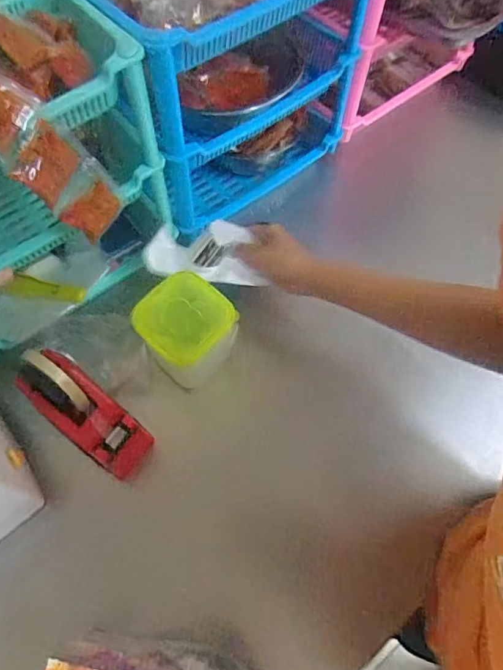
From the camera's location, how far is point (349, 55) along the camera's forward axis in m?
0.604

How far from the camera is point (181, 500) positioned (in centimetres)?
64.1

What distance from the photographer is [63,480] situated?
58.9 cm

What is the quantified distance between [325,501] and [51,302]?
0.431m

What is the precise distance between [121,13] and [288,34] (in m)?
0.251

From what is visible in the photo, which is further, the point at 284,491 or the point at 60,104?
the point at 284,491

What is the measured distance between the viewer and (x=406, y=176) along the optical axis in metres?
0.966

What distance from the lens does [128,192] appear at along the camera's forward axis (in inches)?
20.59

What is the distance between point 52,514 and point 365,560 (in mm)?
384

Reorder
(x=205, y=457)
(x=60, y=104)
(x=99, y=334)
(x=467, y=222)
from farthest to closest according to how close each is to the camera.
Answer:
1. (x=467, y=222)
2. (x=205, y=457)
3. (x=99, y=334)
4. (x=60, y=104)

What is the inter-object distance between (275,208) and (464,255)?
1.993 ft

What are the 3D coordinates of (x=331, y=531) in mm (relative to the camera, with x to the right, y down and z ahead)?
(98, 244, 656)

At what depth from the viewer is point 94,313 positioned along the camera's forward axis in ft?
1.960

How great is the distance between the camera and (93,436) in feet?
1.766

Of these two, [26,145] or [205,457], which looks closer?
[26,145]

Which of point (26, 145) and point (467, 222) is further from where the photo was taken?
point (467, 222)

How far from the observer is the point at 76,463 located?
60.3 cm

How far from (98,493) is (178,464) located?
10.3 cm

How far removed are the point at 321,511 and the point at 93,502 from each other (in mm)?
286

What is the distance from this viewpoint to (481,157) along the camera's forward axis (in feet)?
3.244

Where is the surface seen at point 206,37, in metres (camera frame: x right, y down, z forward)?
(-0.042, -0.276, 0.418)

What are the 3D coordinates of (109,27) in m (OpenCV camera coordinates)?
(-0.130, -0.280, 0.405)

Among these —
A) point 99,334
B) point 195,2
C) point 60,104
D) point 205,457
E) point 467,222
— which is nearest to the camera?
point 60,104
